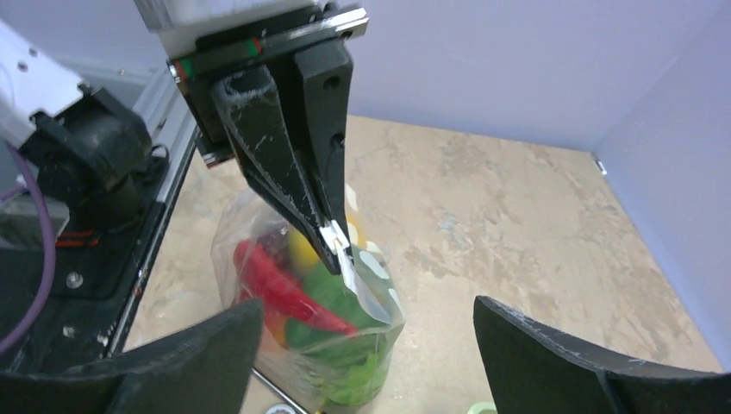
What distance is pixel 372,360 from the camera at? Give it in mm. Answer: 279mm
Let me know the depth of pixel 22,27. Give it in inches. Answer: 22in
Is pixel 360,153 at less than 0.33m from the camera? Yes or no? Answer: no
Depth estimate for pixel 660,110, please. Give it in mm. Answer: 628mm
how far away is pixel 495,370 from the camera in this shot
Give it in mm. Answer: 120mm
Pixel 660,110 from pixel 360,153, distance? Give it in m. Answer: 0.52m
